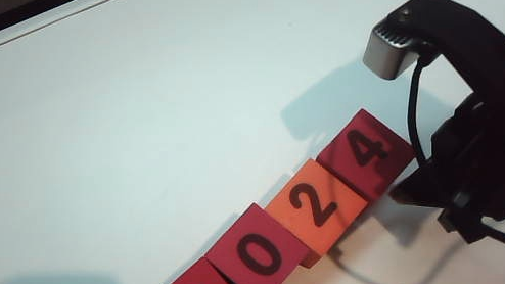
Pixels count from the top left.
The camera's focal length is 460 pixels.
Question: Hey, how wide's the pinkish-red block at <366, 154>?
Answer: 4.8 centimeters

Question: What's the z-distance of the orange block at <314, 205> from the camera?
Answer: 31.4 centimeters

Question: Find the distance between the pinkish-red block at <366, 154> and the orange block at <314, 205>.
Answer: 5.1 centimeters

Question: Along the viewing direction, how far away is the pinkish-red block at <366, 154>?
Answer: 32.0 centimeters

